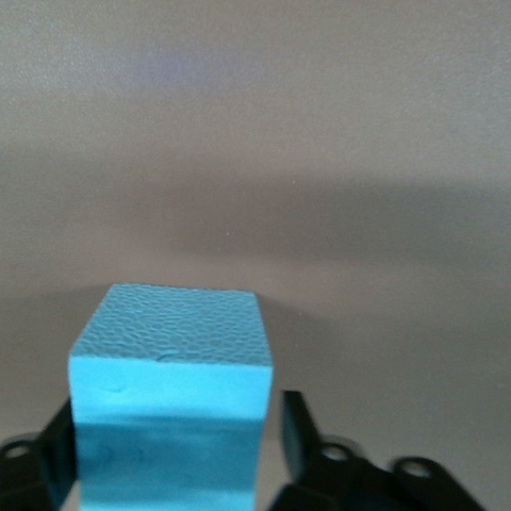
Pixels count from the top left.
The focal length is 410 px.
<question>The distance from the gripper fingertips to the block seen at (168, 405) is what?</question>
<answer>About 45 millimeters from the block seen at (168, 405).</answer>
